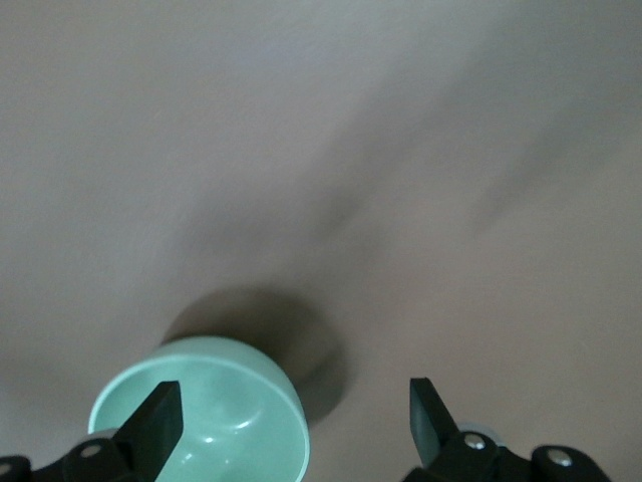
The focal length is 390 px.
I want to know how far the spot at pixel (69, 292) is from the camera. I need it in metres. Number only.
Answer:
0.257
ok so the spot at pixel (283, 302) and the spot at pixel (315, 50), which one is further away from the camera in this shot
Answer:
spot at pixel (283, 302)
Where in the image do you see a green bowl, and how far from the camera (in metres)?
Answer:
(201, 428), 0.273 meters
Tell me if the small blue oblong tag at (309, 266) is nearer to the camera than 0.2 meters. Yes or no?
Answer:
not found
